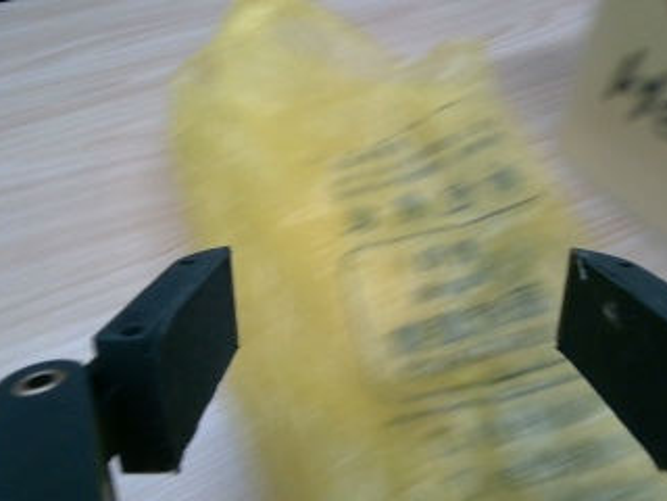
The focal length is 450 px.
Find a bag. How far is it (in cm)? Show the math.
Location: (432, 314)
Endpoints: (239, 381), (561, 204)
Size in pixels = √((561 − 239)² + (381 − 204)²) = 367 px
Actual size ≈ 13.7 cm
Distance from the camera = focal length × actual size / size in pixels = 450 × 13.7 / 367 = 16.8 cm
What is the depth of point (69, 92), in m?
0.276
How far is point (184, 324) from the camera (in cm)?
7.5
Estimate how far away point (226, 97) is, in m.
0.221
